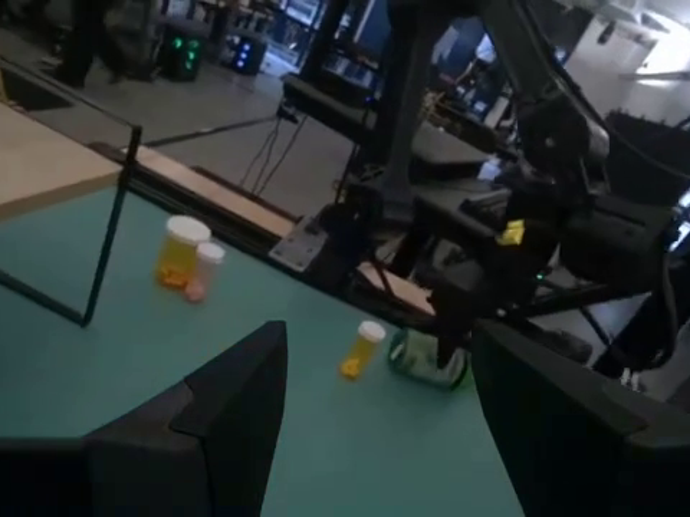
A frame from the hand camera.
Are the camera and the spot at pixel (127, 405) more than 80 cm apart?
no
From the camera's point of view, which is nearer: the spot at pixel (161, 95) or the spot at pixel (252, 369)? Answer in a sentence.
The spot at pixel (252, 369) is nearer the lens.
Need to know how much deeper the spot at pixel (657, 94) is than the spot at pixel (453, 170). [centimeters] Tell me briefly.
About 236 cm further away.
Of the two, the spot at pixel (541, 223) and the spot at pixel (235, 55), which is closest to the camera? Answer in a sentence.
The spot at pixel (541, 223) is closer to the camera.
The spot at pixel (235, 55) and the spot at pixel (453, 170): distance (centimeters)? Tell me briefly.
approx 360 cm
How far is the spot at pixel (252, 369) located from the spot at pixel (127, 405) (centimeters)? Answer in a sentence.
My estimate is 31 cm.
